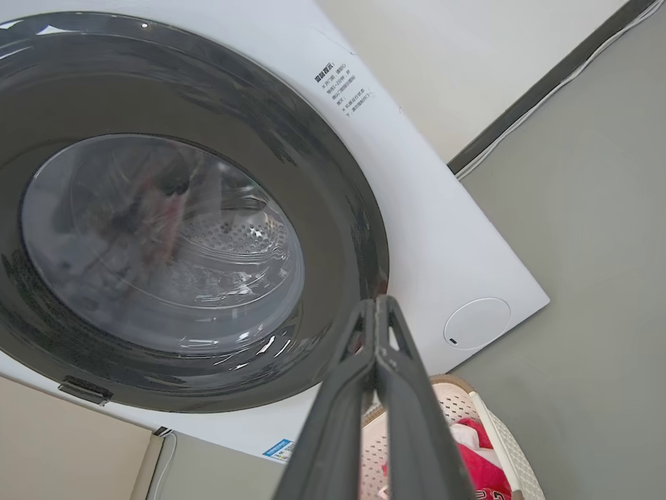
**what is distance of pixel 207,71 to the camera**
It's 0.268 m away.

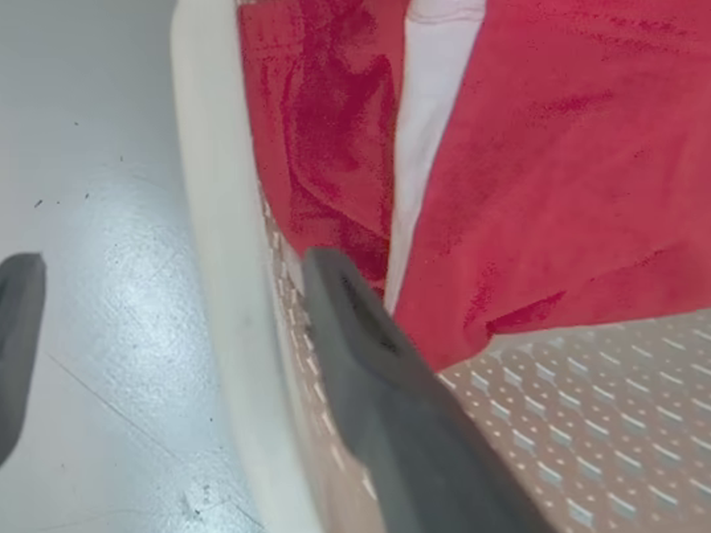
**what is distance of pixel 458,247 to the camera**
It's 0.211 m away.

